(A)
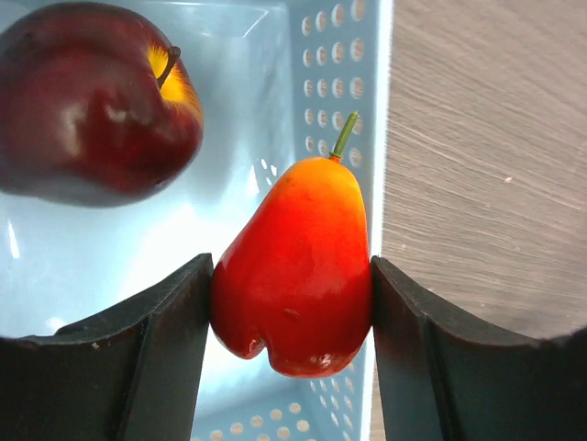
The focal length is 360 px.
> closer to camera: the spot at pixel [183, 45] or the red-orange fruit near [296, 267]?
The red-orange fruit near [296, 267] is in front.
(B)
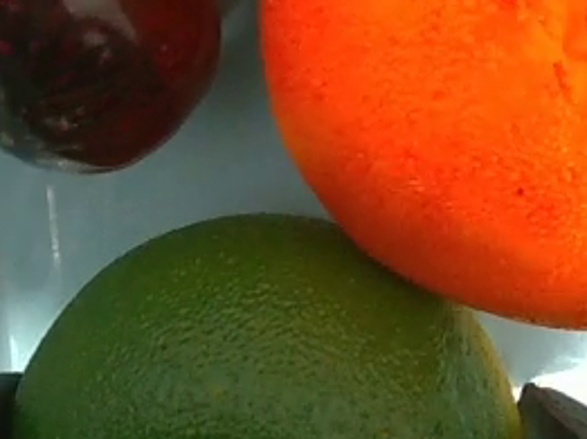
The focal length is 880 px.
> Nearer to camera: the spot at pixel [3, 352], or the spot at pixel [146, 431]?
Looks like the spot at pixel [146, 431].
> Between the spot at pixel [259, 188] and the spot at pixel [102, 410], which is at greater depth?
The spot at pixel [259, 188] is further.
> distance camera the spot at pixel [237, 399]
Its depth is about 10.7 cm.
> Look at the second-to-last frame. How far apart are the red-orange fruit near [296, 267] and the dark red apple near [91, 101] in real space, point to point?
roughly 8.8 cm
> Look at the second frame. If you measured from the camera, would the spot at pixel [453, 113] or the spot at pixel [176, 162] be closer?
The spot at pixel [453, 113] is closest.
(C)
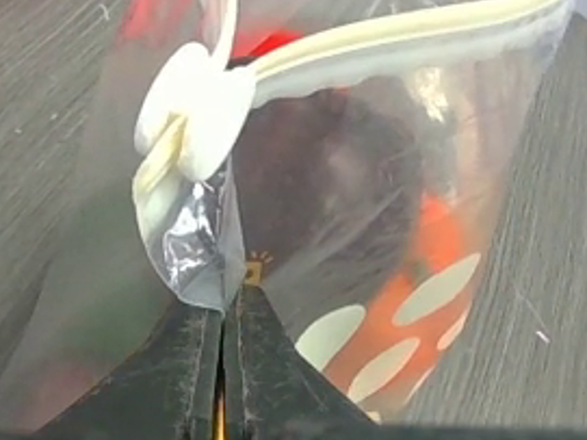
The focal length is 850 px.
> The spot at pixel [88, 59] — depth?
About 44.1 cm from the camera.
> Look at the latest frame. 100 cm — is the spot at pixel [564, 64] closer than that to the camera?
Yes.
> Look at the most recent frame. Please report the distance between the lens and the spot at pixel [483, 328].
It's roughly 45.4 cm from the lens.
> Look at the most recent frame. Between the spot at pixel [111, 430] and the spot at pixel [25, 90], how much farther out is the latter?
Estimated 32.9 cm.
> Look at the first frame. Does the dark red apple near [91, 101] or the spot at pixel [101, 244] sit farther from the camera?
It's the spot at pixel [101, 244].
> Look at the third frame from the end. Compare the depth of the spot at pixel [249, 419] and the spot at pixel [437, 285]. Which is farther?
The spot at pixel [437, 285], I'd say.
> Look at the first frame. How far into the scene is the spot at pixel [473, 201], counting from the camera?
Depth: 29.6 cm.
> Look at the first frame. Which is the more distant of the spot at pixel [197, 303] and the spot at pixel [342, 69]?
The farther one is the spot at pixel [342, 69].
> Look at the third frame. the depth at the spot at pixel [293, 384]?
Approximately 9.6 cm.
